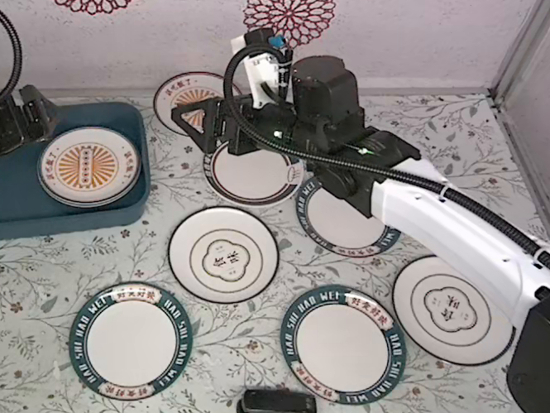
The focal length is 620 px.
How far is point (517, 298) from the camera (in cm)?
49.1
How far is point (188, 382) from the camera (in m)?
0.877
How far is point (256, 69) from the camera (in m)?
0.735
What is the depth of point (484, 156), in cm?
114.8
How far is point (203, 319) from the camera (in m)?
0.938
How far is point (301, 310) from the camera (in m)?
0.936
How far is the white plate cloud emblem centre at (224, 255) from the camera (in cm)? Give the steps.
Endpoints: (166, 255), (281, 255)
Physical size ~ 18.6 cm
Size in the image = 281 - 166 = 115 px
Depth = focal length * physical size / size in the image = 620 * 18.6 / 115 = 100.3 cm
